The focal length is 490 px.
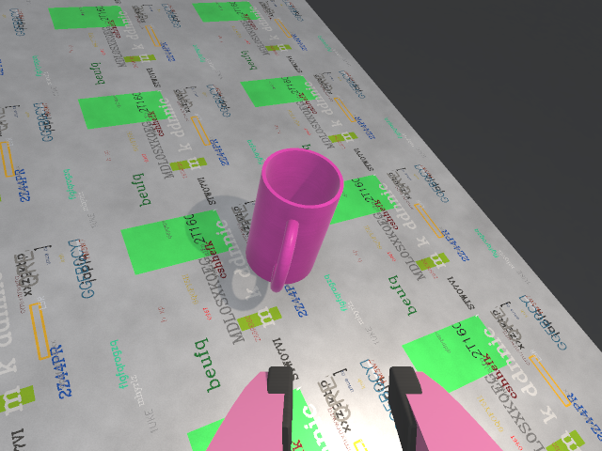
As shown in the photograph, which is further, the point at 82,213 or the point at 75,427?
the point at 82,213

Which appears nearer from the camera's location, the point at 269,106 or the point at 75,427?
the point at 75,427

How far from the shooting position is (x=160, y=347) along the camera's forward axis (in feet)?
1.26

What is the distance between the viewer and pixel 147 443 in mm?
340

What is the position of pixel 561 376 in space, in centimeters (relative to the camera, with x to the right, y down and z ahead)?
(23.4, 13.6, 44.4)

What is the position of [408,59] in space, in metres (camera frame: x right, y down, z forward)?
(0.537, -0.828, 2.459)

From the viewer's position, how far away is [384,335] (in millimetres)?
432

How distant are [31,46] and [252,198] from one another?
337mm

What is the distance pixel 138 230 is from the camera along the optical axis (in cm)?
44.9

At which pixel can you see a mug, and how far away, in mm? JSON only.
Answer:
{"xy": [279, 214], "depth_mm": 376}

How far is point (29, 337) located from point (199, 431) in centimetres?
14.6

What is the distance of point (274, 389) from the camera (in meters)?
0.12

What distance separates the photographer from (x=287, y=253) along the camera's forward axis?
36.2 centimetres

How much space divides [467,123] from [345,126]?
5.815 ft

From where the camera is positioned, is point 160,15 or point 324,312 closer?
point 324,312

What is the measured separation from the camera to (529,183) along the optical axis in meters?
2.02

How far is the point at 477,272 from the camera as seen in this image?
502 mm

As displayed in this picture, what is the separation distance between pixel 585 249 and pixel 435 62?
1.19 metres
